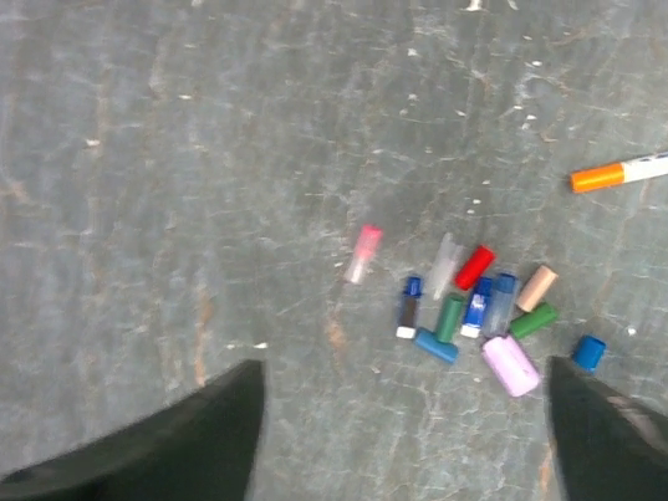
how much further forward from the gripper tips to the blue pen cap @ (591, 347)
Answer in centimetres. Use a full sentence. Only counting the approach direction, the blue pen cap @ (591, 347) is forward of the fingertip plane by 11.4cm.
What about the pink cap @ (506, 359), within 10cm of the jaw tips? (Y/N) N.
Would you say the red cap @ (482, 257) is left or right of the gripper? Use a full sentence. Horizontally, the red cap @ (482, 257) is offset from the gripper to the right.
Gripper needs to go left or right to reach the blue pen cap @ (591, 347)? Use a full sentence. Compared with the jaws, the blue pen cap @ (591, 347) is off to the right.
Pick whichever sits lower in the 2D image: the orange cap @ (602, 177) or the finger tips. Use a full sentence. The finger tips are lower in the 2D image.
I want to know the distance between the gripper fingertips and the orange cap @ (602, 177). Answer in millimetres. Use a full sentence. The distance separating the orange cap @ (602, 177) from the fingertips is 231mm.
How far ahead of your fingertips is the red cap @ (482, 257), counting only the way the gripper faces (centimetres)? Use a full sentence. The gripper's remaining advance to be level with the red cap @ (482, 257) is 16.1cm.
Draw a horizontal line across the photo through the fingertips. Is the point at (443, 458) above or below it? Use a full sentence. In the photo, the point at (443, 458) is below the fingertips.
